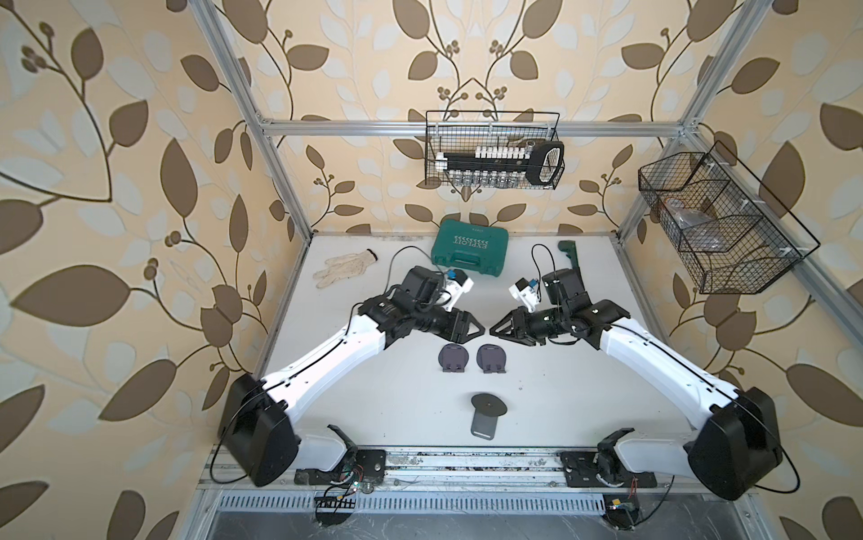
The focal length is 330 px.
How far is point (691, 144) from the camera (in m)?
0.904
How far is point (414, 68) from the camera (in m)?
0.828
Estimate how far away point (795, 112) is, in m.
0.659
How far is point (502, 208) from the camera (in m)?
1.180
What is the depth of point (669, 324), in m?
1.021
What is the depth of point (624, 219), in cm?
119.8
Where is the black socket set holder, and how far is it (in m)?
(491, 166), 0.855 m
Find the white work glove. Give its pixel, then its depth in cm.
(348, 265), 112.7 cm
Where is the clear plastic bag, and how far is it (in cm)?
(700, 231), 71.5 cm
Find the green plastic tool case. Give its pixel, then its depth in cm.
(455, 242), 113.5 cm
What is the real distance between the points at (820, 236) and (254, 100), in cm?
129.3
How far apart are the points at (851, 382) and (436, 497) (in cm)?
79.4
